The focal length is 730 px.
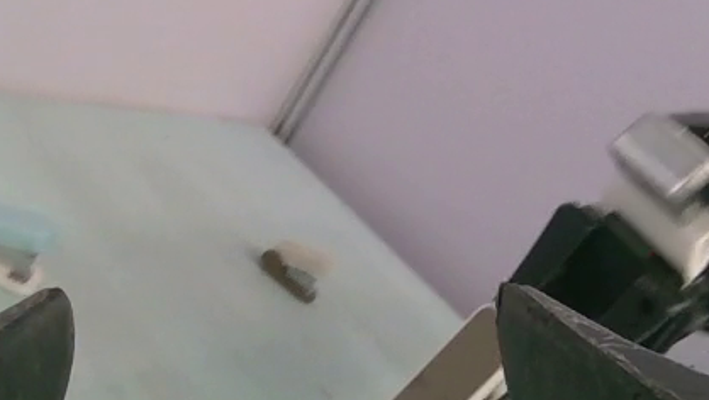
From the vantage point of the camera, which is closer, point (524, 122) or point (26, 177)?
point (26, 177)

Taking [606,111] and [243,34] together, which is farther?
[243,34]

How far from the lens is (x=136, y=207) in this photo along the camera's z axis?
0.681 meters

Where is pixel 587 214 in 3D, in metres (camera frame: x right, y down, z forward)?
(0.114, 0.007, 0.369)

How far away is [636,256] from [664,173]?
45mm

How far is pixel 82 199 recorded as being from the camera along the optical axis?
0.639m

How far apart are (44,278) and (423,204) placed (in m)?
0.551

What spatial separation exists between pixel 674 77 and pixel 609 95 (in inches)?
2.64

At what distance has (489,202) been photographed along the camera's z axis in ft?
3.028

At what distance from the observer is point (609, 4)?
0.845m

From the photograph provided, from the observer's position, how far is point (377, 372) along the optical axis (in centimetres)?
68.2

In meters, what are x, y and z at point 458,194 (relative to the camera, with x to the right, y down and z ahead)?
(0.130, -0.007, 0.943)

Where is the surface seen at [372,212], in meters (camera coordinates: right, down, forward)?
(0.022, 0.018, 1.014)

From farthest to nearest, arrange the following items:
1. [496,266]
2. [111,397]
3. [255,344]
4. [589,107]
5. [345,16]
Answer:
[345,16] > [496,266] > [589,107] > [255,344] > [111,397]

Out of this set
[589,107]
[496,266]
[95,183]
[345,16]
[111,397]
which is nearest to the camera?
[111,397]

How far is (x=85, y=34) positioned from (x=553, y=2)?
1.747 ft

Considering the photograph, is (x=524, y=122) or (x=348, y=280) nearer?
(x=348, y=280)

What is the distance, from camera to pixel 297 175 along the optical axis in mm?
971

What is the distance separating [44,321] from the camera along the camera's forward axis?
126 millimetres

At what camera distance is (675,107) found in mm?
809

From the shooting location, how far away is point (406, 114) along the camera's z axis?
98.6 cm

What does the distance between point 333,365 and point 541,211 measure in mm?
362

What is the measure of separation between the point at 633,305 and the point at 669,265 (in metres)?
0.025
